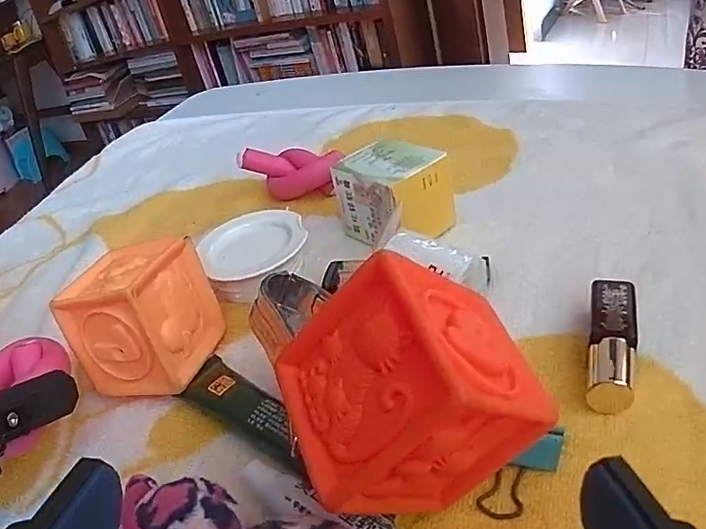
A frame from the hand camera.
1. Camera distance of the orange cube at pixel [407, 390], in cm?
13.2 centimeters
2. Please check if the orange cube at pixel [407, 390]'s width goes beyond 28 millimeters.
yes
